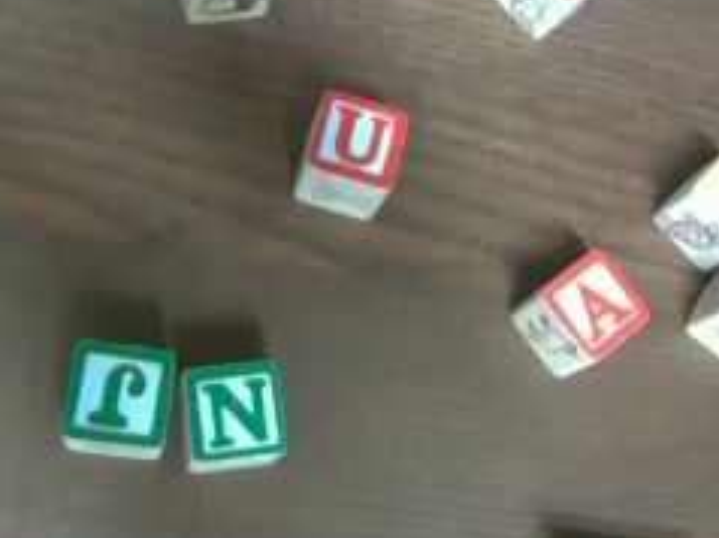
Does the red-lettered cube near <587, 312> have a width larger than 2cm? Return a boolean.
true
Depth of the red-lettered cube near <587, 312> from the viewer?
33cm
